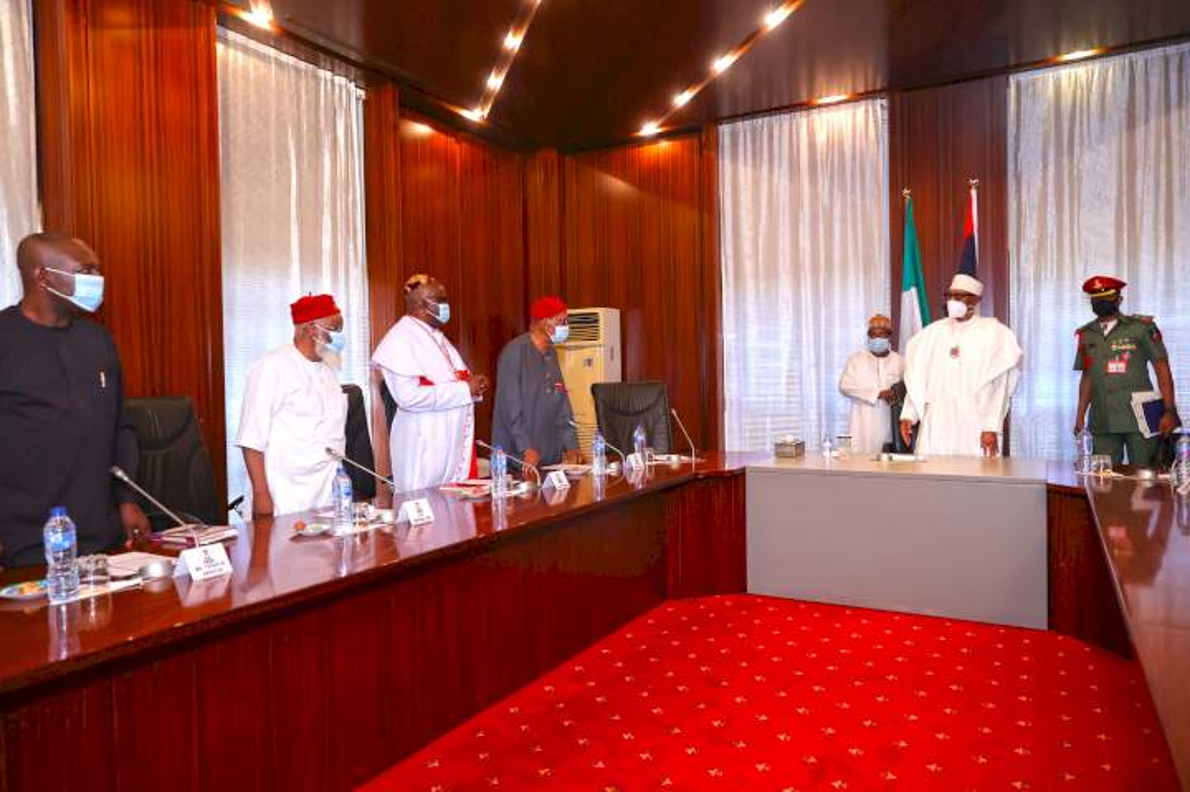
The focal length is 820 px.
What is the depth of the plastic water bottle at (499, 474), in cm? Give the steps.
Edge pixels: (498, 449), (499, 499)
Physical size ≈ 18.5 cm
Size in pixels = sqrt((499 - 498)^2 + (499 - 449)^2) = 50 px
Depth = focal length * physical size / size in pixels = 820 * 18.5 / 50 = 303.4 cm
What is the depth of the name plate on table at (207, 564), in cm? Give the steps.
Edge pixels: (176, 572), (229, 559)
Physical size ≈ 12.6 cm
Size in pixels = sqrt((229 - 176)^2 + (572 - 559)^2) = 55 px
Depth = focal length * physical size / size in pixels = 820 * 12.6 / 55 = 187.9 cm
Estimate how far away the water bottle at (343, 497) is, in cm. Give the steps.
Edge pixels: (341, 463), (344, 531)
Physical size ≈ 19.8 cm
Size in pixels = sqrt((344 - 341)^2 + (531 - 463)^2) = 68 px
Depth = focal length * physical size / size in pixels = 820 * 19.8 / 68 = 238.8 cm
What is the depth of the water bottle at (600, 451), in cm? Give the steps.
Edge pixels: (597, 431), (597, 476)
Physical size ≈ 20.2 cm
Size in pixels = 476 - 431 = 45 px
Depth = focal length * physical size / size in pixels = 820 * 20.2 / 45 = 368.1 cm
